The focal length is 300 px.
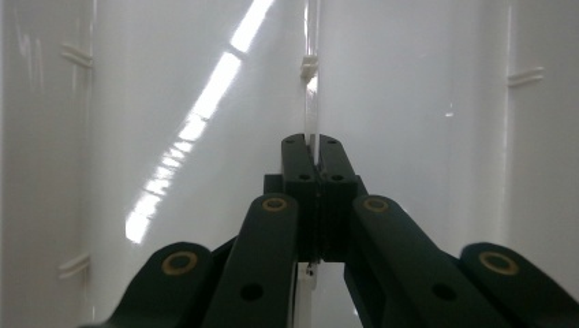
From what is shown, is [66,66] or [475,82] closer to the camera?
[66,66]

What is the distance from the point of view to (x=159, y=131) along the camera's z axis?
109mm

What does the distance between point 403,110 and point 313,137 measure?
4.2 cm

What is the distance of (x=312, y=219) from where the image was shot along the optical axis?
83 mm

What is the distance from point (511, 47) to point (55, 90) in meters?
0.17

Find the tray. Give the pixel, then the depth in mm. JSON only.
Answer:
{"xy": [312, 103], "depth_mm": 113}

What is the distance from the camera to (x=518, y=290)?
2.06 inches

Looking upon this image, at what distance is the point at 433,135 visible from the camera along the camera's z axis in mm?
117

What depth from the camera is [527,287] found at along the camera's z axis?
0.05m

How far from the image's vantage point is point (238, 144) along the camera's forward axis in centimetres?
11.1

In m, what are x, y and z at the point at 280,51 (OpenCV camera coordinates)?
(-0.003, -0.043, 0.112)

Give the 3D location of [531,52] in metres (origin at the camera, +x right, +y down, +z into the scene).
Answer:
(0.095, -0.044, 0.115)

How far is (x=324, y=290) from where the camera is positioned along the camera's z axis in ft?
0.32

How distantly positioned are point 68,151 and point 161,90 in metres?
0.04

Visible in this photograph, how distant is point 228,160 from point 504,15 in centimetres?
12.5

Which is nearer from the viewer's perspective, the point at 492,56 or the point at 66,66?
the point at 66,66

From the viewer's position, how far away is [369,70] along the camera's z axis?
0.12m

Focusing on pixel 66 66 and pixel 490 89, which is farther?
pixel 490 89
